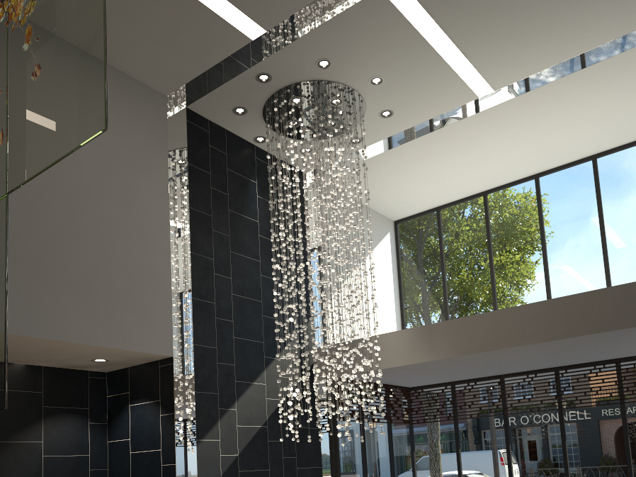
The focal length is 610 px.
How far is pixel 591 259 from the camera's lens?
9410 millimetres

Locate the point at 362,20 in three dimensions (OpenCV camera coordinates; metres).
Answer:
(0.45, -2.13, 6.94)

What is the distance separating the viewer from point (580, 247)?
377 inches

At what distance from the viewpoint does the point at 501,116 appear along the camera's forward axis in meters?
8.73

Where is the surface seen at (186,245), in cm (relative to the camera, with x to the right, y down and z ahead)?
(-155, 9, 743)

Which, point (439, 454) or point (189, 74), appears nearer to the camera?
point (189, 74)

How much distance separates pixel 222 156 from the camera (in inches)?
331

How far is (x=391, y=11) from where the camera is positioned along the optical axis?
6843mm

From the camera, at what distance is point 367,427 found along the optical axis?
9404 mm

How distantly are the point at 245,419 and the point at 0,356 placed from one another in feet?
20.1

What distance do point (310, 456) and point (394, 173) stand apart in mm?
4581

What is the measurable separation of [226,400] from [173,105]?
11.8ft

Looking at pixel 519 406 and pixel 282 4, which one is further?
pixel 519 406

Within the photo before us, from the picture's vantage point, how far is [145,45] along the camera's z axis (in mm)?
7071

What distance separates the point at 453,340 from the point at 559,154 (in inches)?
144

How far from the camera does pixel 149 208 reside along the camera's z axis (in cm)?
714

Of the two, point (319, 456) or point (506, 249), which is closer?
point (319, 456)

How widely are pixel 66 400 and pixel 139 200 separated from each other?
2458 millimetres

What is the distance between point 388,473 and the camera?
31.2 feet

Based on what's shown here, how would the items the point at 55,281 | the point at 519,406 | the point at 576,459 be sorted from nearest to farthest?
1. the point at 55,281
2. the point at 576,459
3. the point at 519,406

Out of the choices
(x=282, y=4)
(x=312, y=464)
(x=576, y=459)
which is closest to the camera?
(x=282, y=4)

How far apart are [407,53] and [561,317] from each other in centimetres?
343

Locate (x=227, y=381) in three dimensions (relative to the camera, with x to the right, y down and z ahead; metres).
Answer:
(-1.11, 1.71, 7.30)
